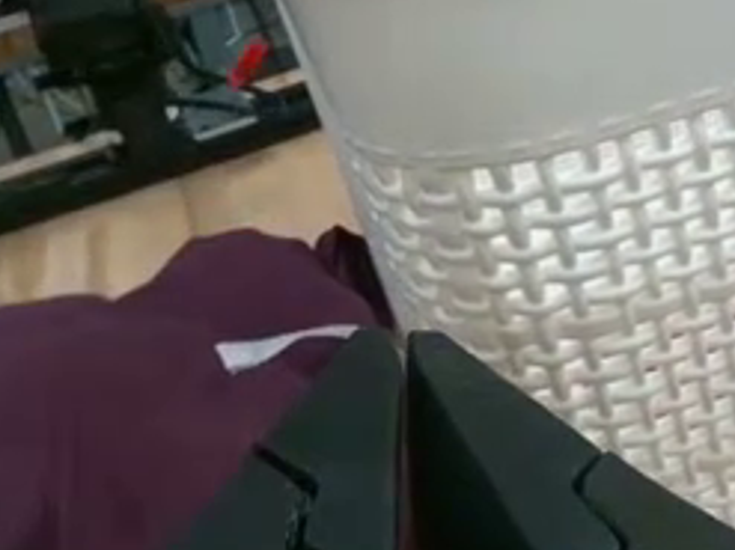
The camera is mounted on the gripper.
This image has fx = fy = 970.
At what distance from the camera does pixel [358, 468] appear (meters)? Close to 0.073 m.
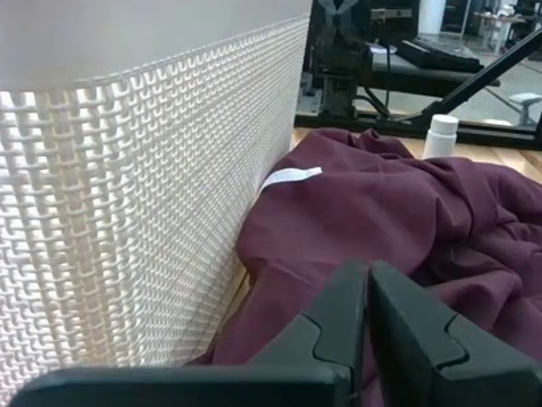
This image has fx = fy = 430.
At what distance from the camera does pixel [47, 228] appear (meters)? Close to 0.089 m.
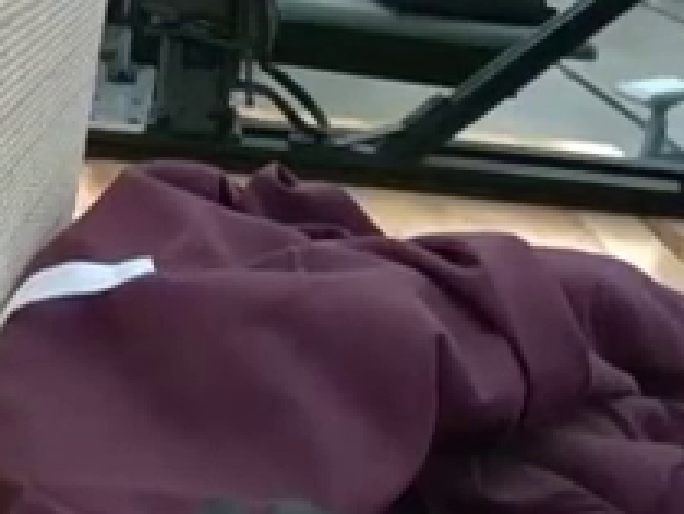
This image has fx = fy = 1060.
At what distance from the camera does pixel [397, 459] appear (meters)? Close to 0.286 m.
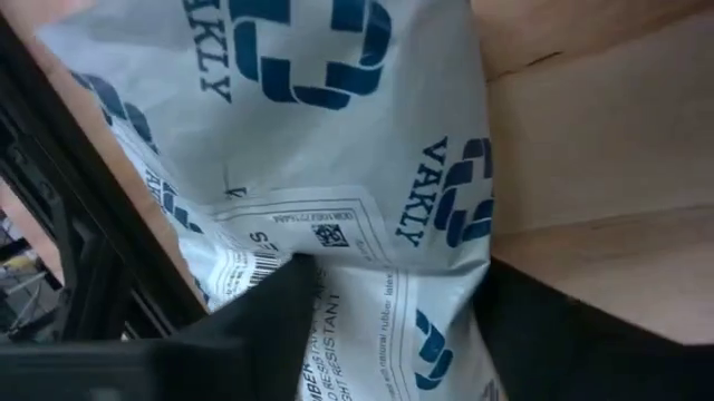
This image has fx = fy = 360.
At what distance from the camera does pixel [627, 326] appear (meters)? Close to 0.063 m.
